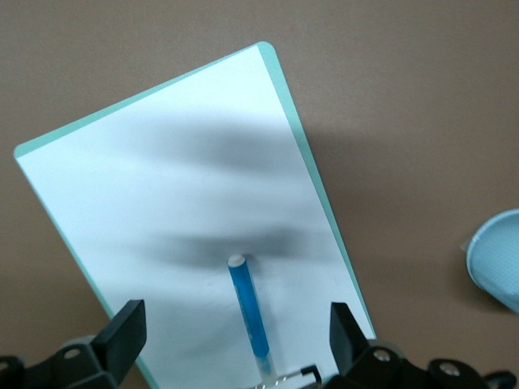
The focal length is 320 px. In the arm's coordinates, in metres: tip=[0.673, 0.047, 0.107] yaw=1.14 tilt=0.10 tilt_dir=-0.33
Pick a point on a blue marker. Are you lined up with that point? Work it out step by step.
Blue marker: at (238, 269)
Going straight down, the gripper lands at: (246, 238)
Gap right in the picture ≈ -0.007 m
Gap up in the picture ≈ -0.022 m
Picture right, in the arm's axes = (cos(yaw), sin(yaw)) = (cos(1.14), sin(1.14)) = (0.418, 0.909)
Picture up, in the arm's axes = (-sin(yaw), cos(yaw)) = (-0.909, 0.418)
Move = gap right × picture right + gap up × picture up = -0.007 × (0.418, 0.909) + (-0.022) × (-0.909, 0.418) = (0.017, -0.016) m
New position = tip + move = (0.673, 0.047) + (0.017, -0.016) = (0.690, 0.031) m
Length of the move = √(0.017² + (-0.016)²) = 0.023 m
Lined up (within 0.02 m)? 0.023 ≥ 0.02, so no
